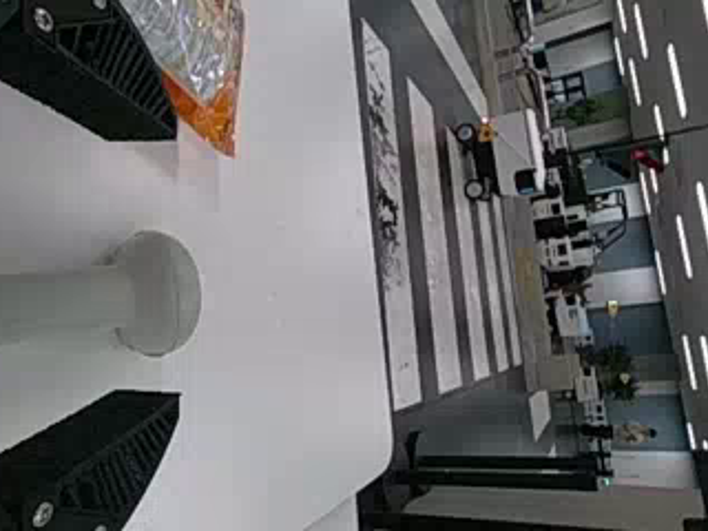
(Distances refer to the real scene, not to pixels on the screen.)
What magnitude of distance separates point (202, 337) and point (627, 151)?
6.672 meters

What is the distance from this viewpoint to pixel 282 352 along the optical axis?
0.433 meters

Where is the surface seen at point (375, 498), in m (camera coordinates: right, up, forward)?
(0.092, -1.033, 2.122)

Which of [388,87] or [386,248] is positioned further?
[388,87]

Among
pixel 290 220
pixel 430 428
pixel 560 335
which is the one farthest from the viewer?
pixel 560 335

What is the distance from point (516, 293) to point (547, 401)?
243.6cm

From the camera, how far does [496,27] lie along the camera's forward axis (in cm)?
771.1

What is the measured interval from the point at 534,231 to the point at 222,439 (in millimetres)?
8871

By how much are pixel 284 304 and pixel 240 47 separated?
21.9cm

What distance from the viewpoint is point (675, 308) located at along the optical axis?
11.425m

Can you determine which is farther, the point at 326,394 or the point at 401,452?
the point at 401,452

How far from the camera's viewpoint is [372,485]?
2.125 meters

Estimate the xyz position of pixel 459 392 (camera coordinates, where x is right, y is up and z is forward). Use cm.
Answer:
(75.7, -91.9, 346.8)

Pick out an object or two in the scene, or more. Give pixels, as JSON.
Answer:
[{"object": "scanner", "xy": [155, 293]}]

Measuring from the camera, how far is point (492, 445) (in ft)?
13.515

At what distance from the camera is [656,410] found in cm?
1281.6

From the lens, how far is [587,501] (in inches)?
92.89

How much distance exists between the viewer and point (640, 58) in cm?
1040.3
